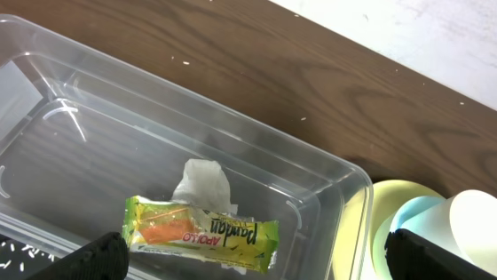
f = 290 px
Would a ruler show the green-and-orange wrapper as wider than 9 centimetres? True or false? false
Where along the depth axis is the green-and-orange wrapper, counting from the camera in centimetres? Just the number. 24.2
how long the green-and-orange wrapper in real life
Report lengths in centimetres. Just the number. 13.0
